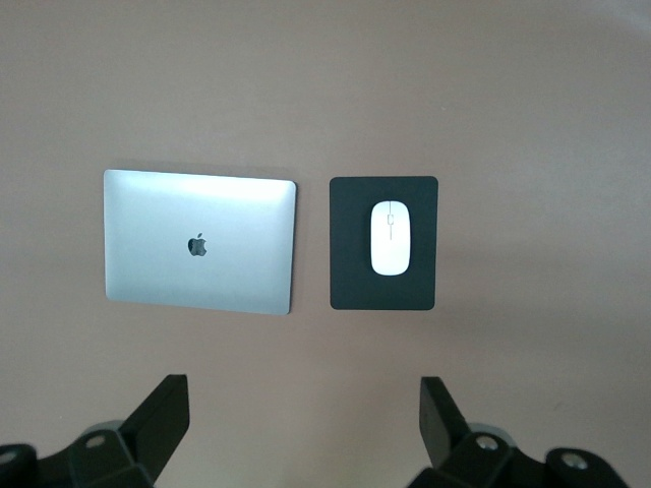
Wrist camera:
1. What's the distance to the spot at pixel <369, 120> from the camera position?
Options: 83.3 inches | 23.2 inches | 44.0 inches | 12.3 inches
23.2 inches
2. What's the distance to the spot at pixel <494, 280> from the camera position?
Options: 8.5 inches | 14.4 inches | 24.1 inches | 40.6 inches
24.1 inches
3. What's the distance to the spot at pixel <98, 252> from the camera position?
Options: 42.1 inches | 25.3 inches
25.3 inches
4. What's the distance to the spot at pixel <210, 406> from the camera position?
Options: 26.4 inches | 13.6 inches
26.4 inches
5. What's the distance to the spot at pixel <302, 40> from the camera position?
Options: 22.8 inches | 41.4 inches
22.8 inches
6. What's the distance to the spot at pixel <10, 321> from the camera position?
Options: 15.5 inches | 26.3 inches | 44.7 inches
26.3 inches
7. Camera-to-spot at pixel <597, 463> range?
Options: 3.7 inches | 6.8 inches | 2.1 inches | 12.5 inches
3.7 inches
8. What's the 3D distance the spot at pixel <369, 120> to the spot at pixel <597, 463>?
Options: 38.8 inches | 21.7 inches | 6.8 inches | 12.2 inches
21.7 inches
